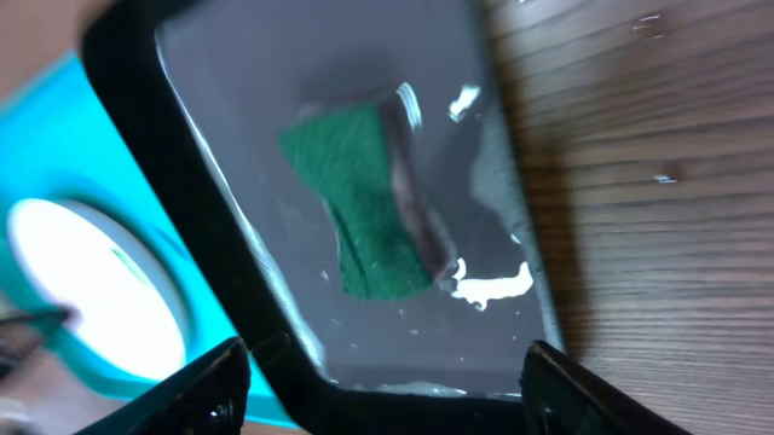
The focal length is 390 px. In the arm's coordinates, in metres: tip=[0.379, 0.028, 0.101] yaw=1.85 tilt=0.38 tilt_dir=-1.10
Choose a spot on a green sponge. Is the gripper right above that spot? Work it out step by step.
Green sponge: pixel (334, 145)
Spot straight below the gripper: (469, 190)
Error right in the image ≈ -0.060 m
Error up in the image ≈ 0.019 m
Image right, in the arm's axes = (cos(yaw), sin(yaw)) = (cos(1.85), sin(1.85)) = (-0.276, 0.961)
Image up, in the arm's axes = (-sin(yaw), cos(yaw)) = (-0.961, -0.276)
Move = error right × image right + error up × image up = -0.060 × (-0.276, 0.961) + 0.019 × (-0.961, -0.276) = (-0.002, -0.063) m
Target = tip + move = (0.379, 0.028) + (-0.002, -0.063) = (0.377, -0.035) m
Distance to move = √((-0.002)² + (-0.063)²) = 0.063 m
Lined up (within 0.02 m)? 0.063 ≥ 0.02, so no
